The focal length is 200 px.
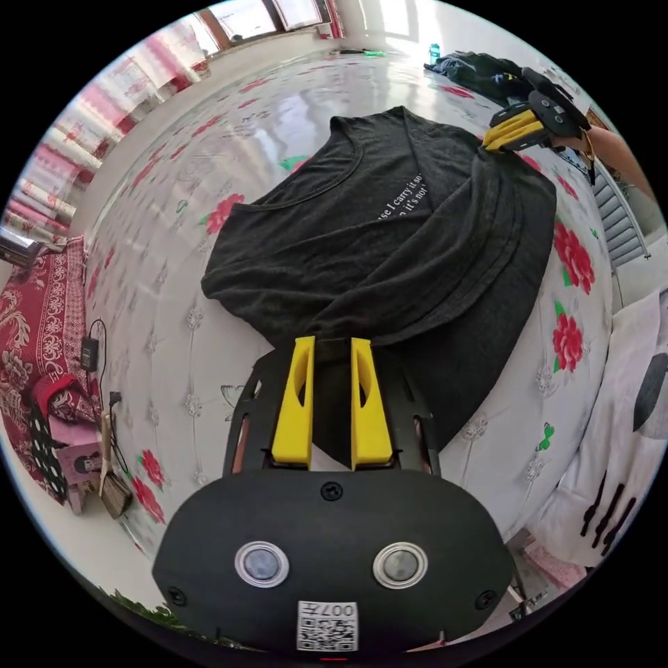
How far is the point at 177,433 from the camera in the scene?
211mm

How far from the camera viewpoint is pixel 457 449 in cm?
15.9

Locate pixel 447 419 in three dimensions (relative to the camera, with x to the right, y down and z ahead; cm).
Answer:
(10.8, 7.8, 16.2)

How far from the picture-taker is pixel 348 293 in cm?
18.3

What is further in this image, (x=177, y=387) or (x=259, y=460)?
(x=177, y=387)

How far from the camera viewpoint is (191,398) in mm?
212

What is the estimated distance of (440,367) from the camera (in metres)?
0.170

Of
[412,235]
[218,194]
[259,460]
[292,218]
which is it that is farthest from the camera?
[218,194]

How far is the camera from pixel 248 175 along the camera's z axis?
0.250 m

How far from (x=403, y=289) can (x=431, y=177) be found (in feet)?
0.595

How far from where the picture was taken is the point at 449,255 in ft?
0.537

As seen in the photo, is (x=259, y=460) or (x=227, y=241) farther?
(x=227, y=241)

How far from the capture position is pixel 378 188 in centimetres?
20.2

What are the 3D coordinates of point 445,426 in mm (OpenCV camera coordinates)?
(108, 86, 162)

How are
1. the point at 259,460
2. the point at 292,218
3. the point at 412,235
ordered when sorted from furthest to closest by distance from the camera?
the point at 292,218 > the point at 412,235 > the point at 259,460

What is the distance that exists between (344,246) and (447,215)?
0.126 m

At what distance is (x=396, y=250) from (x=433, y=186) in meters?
0.125

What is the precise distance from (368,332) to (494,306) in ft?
0.454

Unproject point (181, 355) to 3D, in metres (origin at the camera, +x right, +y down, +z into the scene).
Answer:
(-0.217, 0.022, 0.223)

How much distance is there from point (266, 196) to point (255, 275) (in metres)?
0.140

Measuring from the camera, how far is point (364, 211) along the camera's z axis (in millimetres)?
202

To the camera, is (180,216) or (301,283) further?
(180,216)

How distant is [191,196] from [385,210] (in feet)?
1.305
